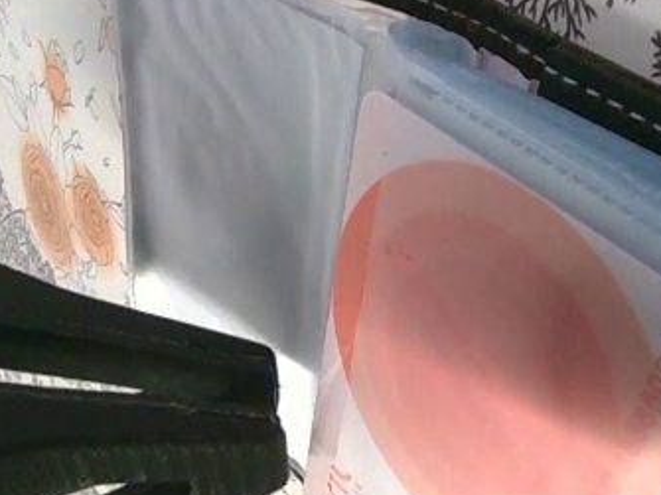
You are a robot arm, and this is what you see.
Need depth of pixel (273, 115) from the camera.
(A) 23.1 centimeters
(B) 13.8 centimeters
(C) 38.5 centimeters
(D) 8.3 centimeters
(B) 13.8 centimeters
closer to camera: pixel (164, 294) or pixel (320, 97)?
(A) pixel (164, 294)
(B) pixel (320, 97)
(B) pixel (320, 97)
Which of the two, pixel (243, 58) or pixel (442, 202), is further from the camera?
(A) pixel (243, 58)
(B) pixel (442, 202)
(A) pixel (243, 58)
Quick check: how far is pixel (442, 202) from pixel (273, 115)?
(A) 8.6 centimeters
(B) 15.6 centimeters
(C) 2.6 centimeters
(D) 4.7 centimeters
(D) 4.7 centimeters
Depth to pixel (494, 352), please.
(A) 6.9 centimeters
(B) 14.0 centimeters
(C) 9.9 centimeters
(D) 19.9 centimeters
(C) 9.9 centimeters
what is distance between pixel (320, 97) and pixel (440, 454)
(A) 11.3 centimeters
(B) 5.4 centimeters
(C) 23.7 centimeters
(B) 5.4 centimeters
